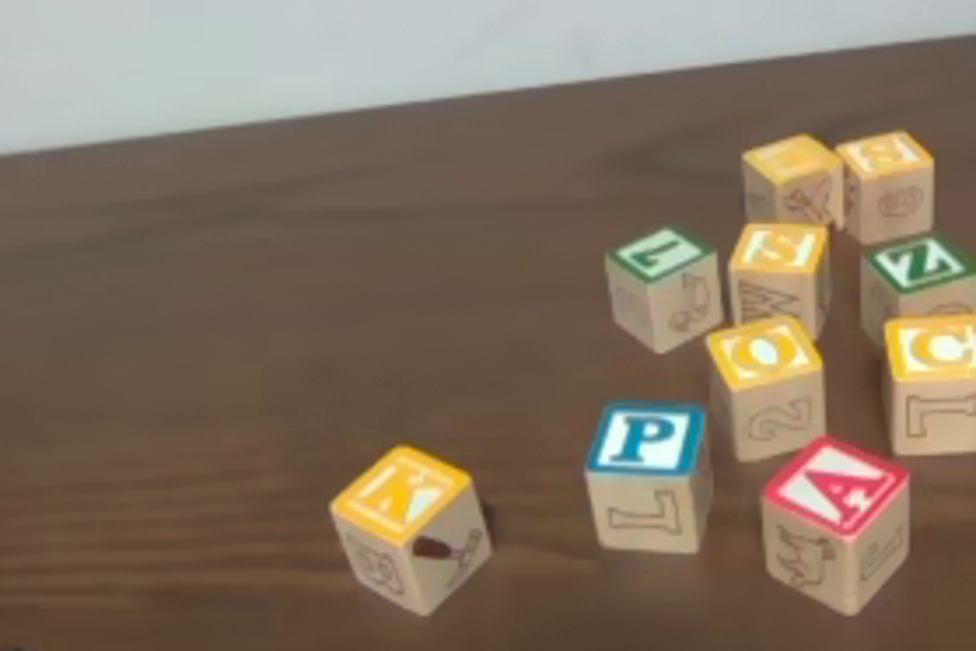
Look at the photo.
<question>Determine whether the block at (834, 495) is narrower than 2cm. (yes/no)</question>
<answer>No</answer>
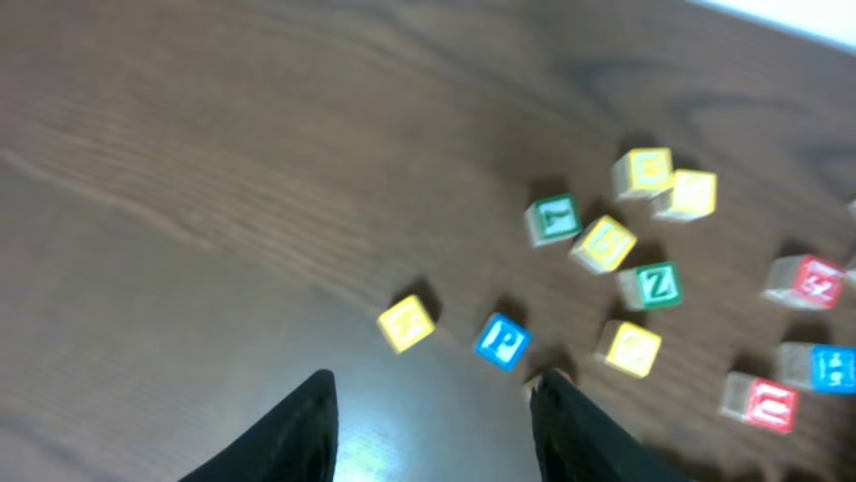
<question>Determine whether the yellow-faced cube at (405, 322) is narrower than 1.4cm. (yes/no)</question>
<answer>No</answer>
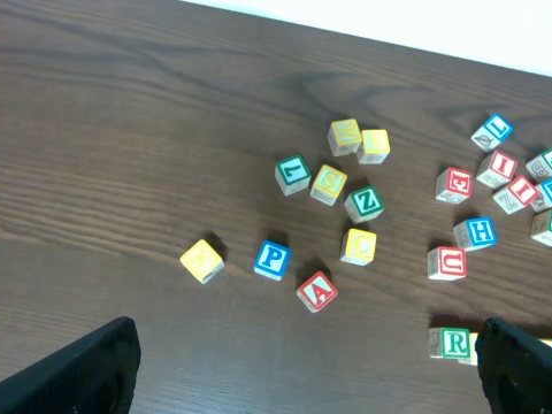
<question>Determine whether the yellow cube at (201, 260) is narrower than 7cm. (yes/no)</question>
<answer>Yes</answer>
